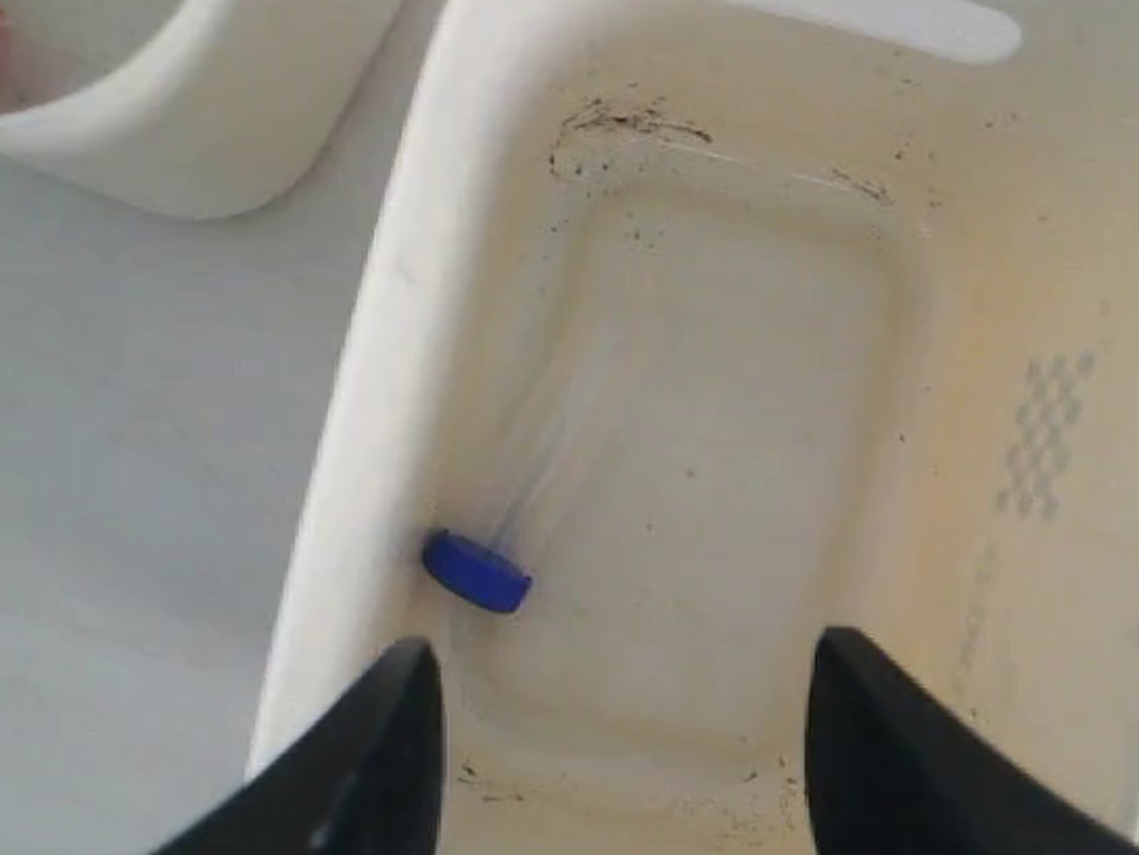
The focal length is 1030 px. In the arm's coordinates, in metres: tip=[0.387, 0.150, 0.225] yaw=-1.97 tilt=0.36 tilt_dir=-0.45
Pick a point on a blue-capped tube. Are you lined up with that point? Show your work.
Blue-capped tube: at (510, 509)
Where the gripper would land: (596, 530)
Error right in the image ≈ -0.029 m
Error up in the image ≈ 0.006 m
Image right, in the arm's axes = (cos(yaw), sin(yaw)) = (cos(-1.97), sin(-1.97)) = (-0.389, -0.921)
Image up, in the arm's axes = (-sin(yaw), cos(yaw)) = (0.921, -0.389)
Move = error right × image right + error up × image up = -0.029 × (-0.389, -0.921) + 0.006 × (0.921, -0.389) = (0.017, 0.024) m
Goal = tip + move = (0.387, 0.150) + (0.017, 0.024) = (0.404, 0.174) m
Distance to move = √(0.017² + 0.024²) = 0.029 m
Lined up (within 0.02 m)? 0.029 ≥ 0.02, so no
